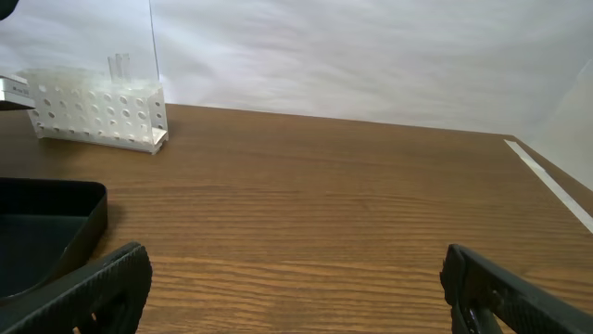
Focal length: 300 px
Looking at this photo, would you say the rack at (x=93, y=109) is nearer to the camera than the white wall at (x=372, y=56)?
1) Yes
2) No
1) Yes
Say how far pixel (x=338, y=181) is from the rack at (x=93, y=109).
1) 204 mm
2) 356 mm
2) 356 mm
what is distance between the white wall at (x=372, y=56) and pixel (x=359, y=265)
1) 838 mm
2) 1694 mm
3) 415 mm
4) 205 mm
3) 415 mm
